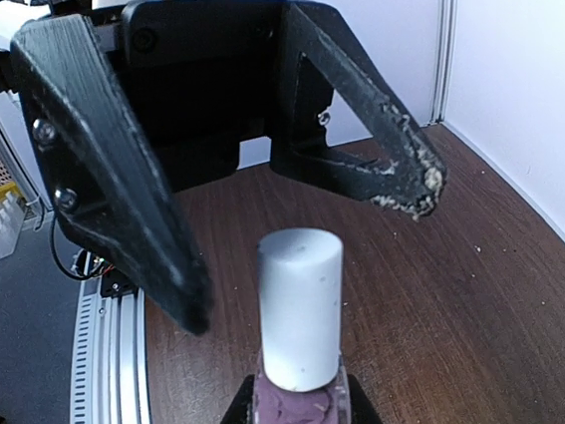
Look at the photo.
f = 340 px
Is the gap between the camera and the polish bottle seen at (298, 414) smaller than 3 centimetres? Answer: no
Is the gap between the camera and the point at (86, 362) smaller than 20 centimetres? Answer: no
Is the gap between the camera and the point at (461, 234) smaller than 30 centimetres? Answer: no
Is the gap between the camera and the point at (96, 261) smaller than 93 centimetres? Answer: yes
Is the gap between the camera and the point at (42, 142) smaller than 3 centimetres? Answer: no
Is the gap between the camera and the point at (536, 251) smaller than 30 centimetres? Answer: no
